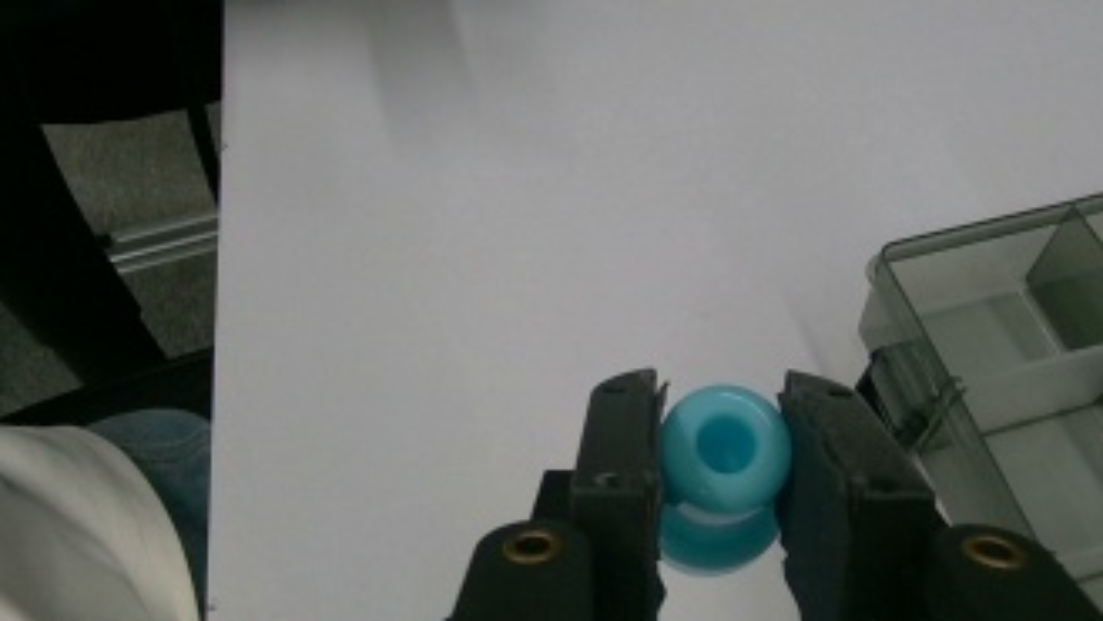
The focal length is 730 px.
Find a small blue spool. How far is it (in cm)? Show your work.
Pixel: (722, 431)
Endpoints: (725, 387), (725, 568)
Size in pixels = 568 - 387 = 181 px
Physical size: about 2.4 cm
Distance from the camera = focal length * physical size / size in pixels = 730 * 2.4 / 181 = 9.7 cm
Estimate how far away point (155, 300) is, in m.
1.11
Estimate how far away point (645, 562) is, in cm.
7.5
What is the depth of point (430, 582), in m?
0.21
